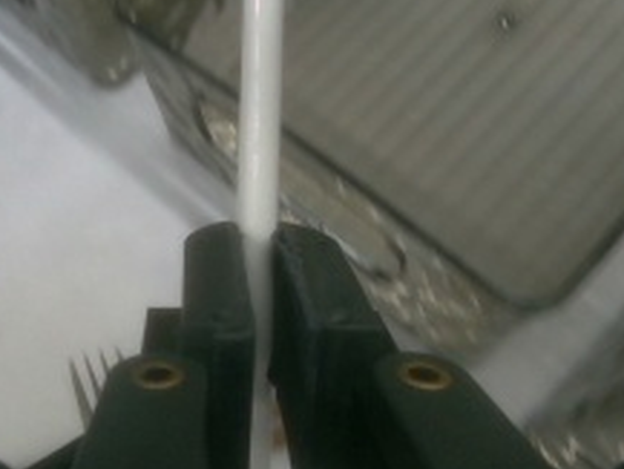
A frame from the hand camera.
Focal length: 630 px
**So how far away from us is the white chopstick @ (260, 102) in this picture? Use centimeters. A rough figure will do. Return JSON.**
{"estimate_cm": 8}

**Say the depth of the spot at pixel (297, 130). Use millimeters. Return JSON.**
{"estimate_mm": 255}

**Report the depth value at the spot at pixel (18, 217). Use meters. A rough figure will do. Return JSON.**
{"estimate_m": 0.24}

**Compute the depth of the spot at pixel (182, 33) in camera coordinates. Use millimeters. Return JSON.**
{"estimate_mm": 223}

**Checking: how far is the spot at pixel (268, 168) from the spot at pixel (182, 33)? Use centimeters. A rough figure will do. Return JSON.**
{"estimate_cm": 16}

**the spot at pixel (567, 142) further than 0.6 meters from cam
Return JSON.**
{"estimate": false}

